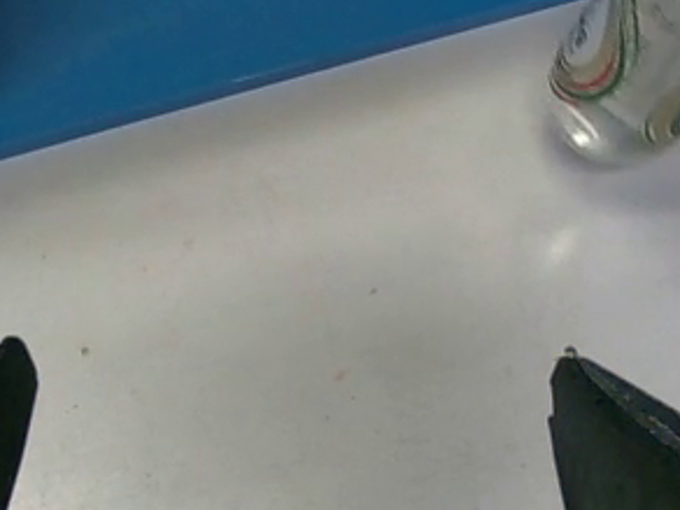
| line length the point at (497, 82) to the point at (527, 411) (centimetres) | 17 |
| 3D distance between the point at (506, 61) and the point at (562, 17) (centimetres) | 5 |
| the point at (271, 194) depth (centimetres) | 41 |
| camera depth of the point at (527, 411) (centimetres) | 39 |
